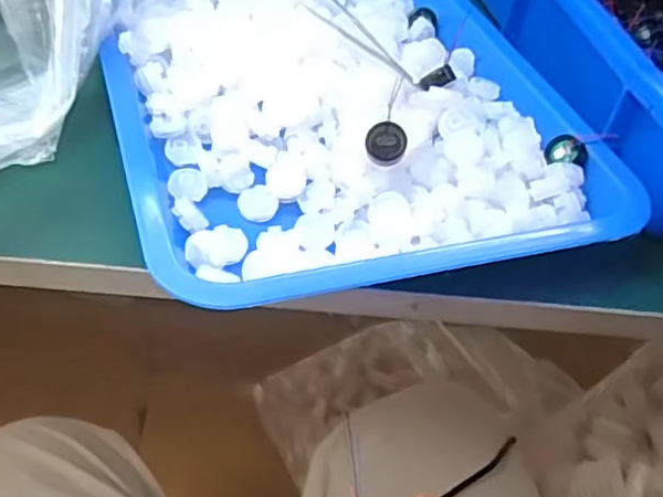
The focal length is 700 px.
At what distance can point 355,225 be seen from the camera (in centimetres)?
36.0

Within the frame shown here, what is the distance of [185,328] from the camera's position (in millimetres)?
1226

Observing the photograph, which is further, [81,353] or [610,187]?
[81,353]

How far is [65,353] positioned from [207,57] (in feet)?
2.90

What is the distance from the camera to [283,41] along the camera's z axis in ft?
1.48

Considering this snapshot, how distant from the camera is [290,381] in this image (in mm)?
1017

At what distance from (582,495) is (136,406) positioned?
0.70 metres

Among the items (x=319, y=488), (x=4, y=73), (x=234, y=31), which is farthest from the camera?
(x=319, y=488)

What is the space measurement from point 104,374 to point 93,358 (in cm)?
4.3

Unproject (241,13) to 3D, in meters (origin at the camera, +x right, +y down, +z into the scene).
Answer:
(-0.060, -0.155, 0.463)

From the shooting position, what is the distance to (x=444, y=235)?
353 mm

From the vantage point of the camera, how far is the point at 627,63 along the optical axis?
0.39 metres

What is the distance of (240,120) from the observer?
40.3 cm

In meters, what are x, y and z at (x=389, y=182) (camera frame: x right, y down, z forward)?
(0.030, -0.034, 0.369)

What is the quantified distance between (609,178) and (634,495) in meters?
0.37

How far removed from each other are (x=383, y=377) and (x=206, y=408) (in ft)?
0.99

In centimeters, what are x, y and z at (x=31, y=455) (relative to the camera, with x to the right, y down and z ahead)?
(-23.0, 15.9, 51.6)

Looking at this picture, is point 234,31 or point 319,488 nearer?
point 234,31

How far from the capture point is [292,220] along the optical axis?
366 millimetres

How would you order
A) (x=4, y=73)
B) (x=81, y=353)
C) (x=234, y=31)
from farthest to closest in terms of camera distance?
(x=81, y=353)
(x=234, y=31)
(x=4, y=73)

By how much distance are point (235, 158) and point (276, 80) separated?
0.07m

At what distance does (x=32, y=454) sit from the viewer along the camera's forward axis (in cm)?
51.8

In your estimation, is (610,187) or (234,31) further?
(234,31)
